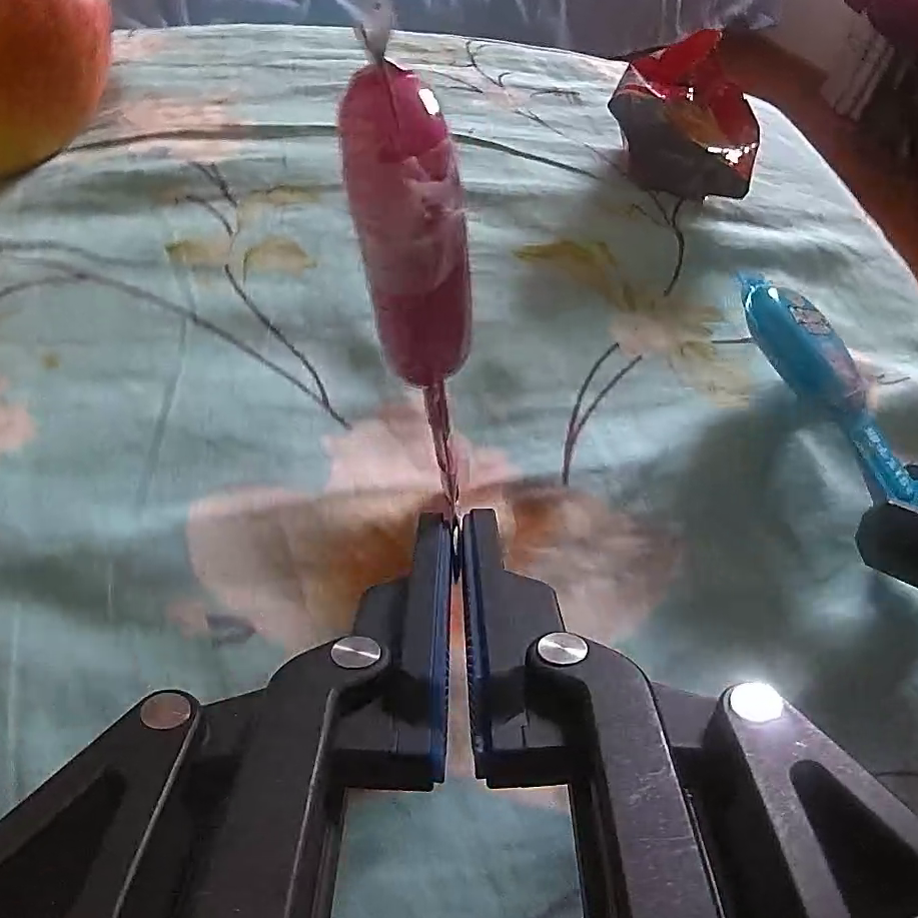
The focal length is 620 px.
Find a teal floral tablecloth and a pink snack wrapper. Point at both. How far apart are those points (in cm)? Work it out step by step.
Teal floral tablecloth: pixel (45, 389), depth: about 14.0 cm
Pink snack wrapper: pixel (410, 229), depth: about 9.3 cm
Gap across the image: about 10.7 cm
Depth gap = 14.0 - 9.3 = 4.7 cm
Total distance = sqrt(gap across the image^2 + depth gap^2) = sqrt(10.7^2 + 4.7^2) = 11.7 cm
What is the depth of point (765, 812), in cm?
4.7
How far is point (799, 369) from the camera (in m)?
0.155
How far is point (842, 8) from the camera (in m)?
1.715
